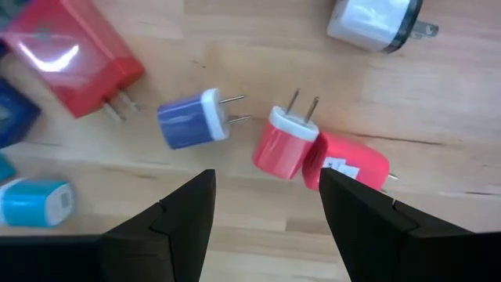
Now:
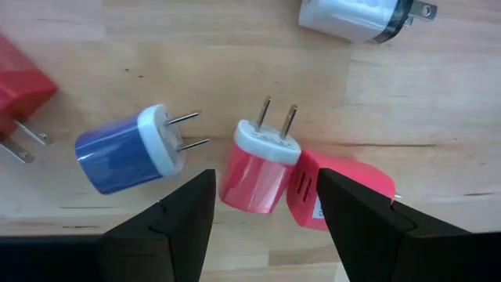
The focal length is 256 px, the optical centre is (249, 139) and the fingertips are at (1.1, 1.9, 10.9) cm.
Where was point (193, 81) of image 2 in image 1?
[242, 72]
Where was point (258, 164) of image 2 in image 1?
[285, 138]
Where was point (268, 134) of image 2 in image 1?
[294, 117]
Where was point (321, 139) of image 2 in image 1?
[340, 128]
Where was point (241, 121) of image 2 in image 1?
[275, 106]
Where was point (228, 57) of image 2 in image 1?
[270, 57]
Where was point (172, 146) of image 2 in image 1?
[222, 120]
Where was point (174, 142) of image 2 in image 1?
[224, 117]
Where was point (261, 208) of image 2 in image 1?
[284, 174]
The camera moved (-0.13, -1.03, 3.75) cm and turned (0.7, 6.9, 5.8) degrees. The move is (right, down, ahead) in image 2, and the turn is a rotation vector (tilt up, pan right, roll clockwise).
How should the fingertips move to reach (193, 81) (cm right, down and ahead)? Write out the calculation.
In image 1: (242, 72)
Lens distortion: small
Corrected for the turn = (242, 72) rotated by (-0.7, -6.9, -5.8) degrees = (204, 77)
Shift in x = 204 - 193 = 11 px
Pixels from centre = 204 - 249 = -45 px
Depth = (focal length * move right - pixels from centre * move ahead) / shift = (256 * (-0.13) - (-45) * 3.75) / 11 = (-33.28 - (-168.75)) / 11 = 135.47 / 11 = 12.3 cm
Right of the camera = (x - centre x) * depth / focal length = (193 - 249) * 12.3 / 256 = -2.7 cm
Down from the camera = (y - centre y) * depth / focal length = (81 - 139) * 12.3 / 256 = -2.8 cm
From the fingertips = (right, down, depth) - fingertips = (-2.7, -2.8, 12.3) - (1.1, 1.9, 10.9) = (-3.8, -4.7, 1.4) cm
Between the fingers? no
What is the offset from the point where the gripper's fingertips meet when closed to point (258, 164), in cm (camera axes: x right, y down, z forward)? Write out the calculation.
In image 1: (285, 138)
Lens distortion: small
Corrected for the turn = (285, 138) rotated by (-0.7, -6.9, -5.8) degrees = (254, 139)
Shift in y = 139 - 164 = -25 px
Pixels from centre = 139 - 139 = 0 px
Depth = (focal length * move down - pixels from centre * move ahead) / shift = (256 * (-1.03) - 0 * 3.75) / (-25) = (-263.68 - 0) / (-25) = -263.68 / (-25) = 10.5 cm
Right of the camera = (x - centre x) * depth / focal length = (258 - 249) * 10.5 / 256 = 0.4 cm
Down from the camera = (y - centre y) * depth / focal length = (164 - 139) * 10.5 / 256 = 1.0 cm
From the fingertips = (right, down, depth) - fingertips = (0.4, 1.0, 10.5) - (1.1, 1.9, 10.9) = (-0.7, -0.9, -0.4) cm
Between the fingers? yes
